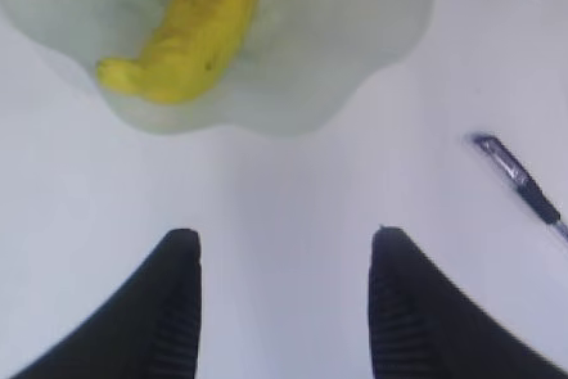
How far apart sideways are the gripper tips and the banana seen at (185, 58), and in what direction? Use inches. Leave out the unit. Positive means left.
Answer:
1.6
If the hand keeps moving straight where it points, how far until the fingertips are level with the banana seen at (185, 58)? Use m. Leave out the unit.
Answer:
0.157
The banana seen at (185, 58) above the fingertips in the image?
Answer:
yes
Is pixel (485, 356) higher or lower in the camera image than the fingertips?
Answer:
lower
